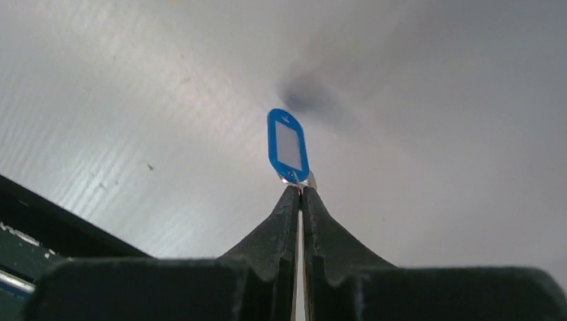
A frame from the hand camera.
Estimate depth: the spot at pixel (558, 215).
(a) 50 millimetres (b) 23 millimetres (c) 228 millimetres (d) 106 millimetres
c

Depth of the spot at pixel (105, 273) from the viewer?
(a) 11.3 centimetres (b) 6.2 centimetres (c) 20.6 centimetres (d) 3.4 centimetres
d

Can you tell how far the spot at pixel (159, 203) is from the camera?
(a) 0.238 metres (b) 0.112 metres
a

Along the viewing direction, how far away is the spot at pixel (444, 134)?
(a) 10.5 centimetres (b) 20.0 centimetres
b

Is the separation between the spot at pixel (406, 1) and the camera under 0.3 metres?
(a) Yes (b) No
a

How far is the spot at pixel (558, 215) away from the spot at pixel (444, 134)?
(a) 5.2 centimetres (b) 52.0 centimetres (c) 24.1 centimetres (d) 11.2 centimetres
d

